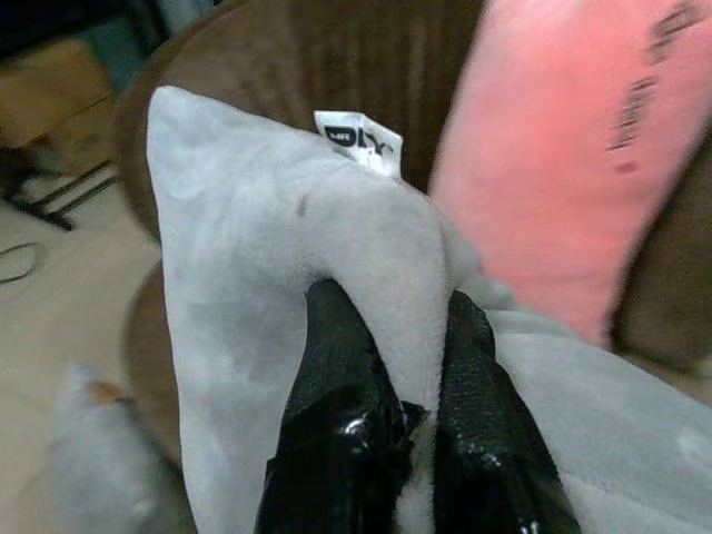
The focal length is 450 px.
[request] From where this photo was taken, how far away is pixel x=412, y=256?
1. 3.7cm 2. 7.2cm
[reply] 2
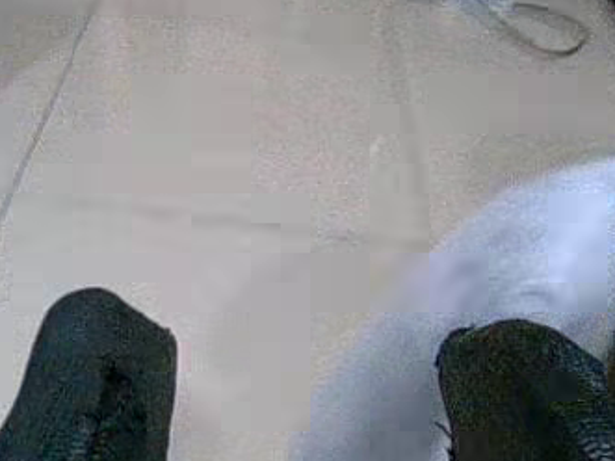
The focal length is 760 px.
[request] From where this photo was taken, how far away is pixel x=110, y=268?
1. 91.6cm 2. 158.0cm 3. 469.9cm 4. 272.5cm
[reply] 1
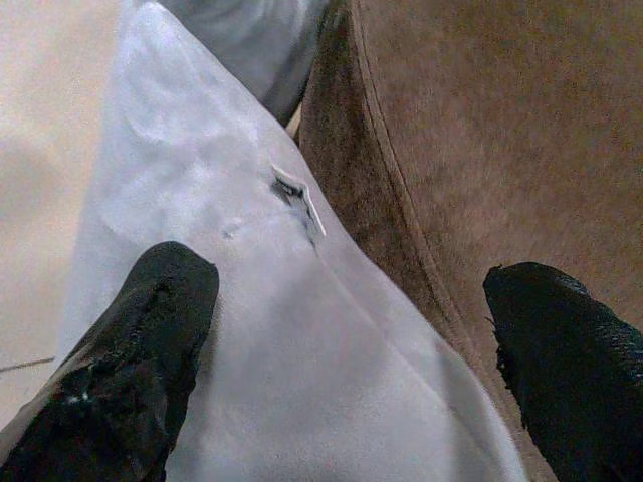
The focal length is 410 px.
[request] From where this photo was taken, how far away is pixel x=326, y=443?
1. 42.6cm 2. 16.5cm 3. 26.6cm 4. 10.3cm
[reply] 4
